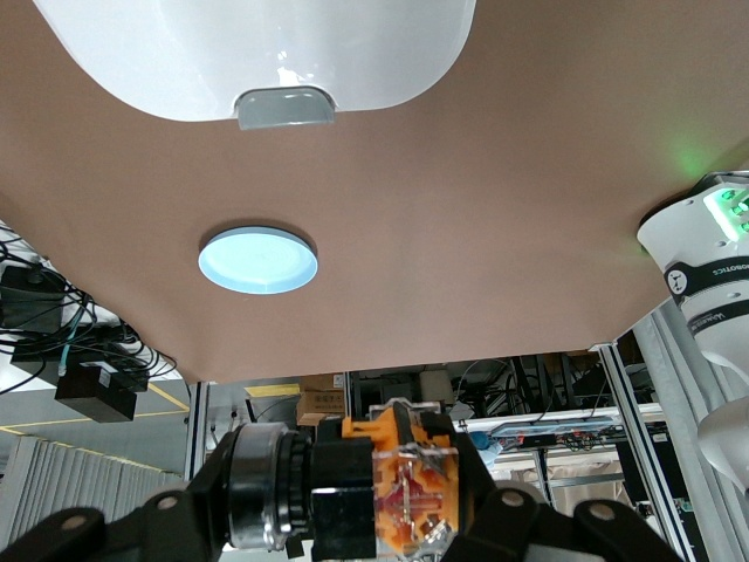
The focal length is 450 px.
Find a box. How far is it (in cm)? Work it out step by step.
Location: (259, 53)
Edges: (78, 64), (452, 64)
Span in the image = 452 - 78 = 374 px
True span ~ 22.1 cm
Distance = focal length * true span / span in the image = 450 * 22.1 / 374 = 26.6 cm
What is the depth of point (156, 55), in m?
0.26
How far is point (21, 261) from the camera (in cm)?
68.4
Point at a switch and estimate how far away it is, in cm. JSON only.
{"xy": [398, 485], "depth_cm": 12.6}
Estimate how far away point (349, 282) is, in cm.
82.6
